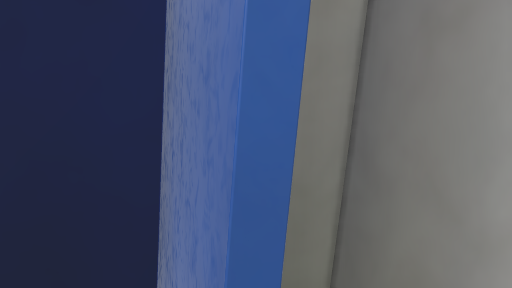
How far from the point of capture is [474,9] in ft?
3.64

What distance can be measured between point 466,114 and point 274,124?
104.9 cm

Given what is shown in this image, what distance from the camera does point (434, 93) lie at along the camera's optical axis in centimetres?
125.2

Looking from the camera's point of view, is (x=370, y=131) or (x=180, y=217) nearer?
(x=180, y=217)

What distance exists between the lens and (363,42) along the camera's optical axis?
1647mm

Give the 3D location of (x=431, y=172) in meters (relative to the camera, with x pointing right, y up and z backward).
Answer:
(0.559, -0.091, -1.258)

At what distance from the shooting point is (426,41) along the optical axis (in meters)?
1.29

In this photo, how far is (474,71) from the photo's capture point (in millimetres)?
1106

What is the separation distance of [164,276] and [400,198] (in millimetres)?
927

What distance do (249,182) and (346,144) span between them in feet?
4.99

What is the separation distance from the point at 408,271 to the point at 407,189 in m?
0.28

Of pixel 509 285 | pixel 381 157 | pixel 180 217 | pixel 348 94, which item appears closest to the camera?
pixel 180 217

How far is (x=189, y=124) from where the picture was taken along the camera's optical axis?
0.48 m

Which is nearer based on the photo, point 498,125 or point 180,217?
point 180,217

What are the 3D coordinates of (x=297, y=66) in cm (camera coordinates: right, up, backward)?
(2.7, 5.1, -26.1)

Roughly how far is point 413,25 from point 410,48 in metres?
0.08

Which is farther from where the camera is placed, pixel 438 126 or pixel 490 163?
pixel 438 126

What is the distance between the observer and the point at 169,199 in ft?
2.35

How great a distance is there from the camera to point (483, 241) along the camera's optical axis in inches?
42.04

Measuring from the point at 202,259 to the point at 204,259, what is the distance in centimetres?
1.1

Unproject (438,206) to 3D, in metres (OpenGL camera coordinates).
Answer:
(0.566, -0.194, -1.227)

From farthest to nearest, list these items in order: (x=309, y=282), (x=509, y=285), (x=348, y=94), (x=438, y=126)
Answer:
(x=309, y=282), (x=348, y=94), (x=438, y=126), (x=509, y=285)

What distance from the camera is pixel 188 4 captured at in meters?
0.51
